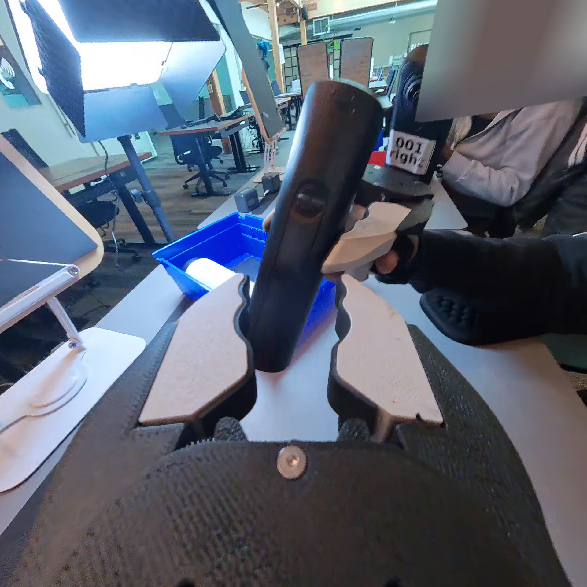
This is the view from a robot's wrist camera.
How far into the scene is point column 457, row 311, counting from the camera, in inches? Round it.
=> 15 in.
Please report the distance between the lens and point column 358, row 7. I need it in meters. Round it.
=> 4.82 m.
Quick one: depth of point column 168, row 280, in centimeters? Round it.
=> 58 cm.
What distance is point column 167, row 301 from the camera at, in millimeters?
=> 517 mm.
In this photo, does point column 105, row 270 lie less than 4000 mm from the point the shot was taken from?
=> Yep.
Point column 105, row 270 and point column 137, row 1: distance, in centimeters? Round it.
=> 229 cm.
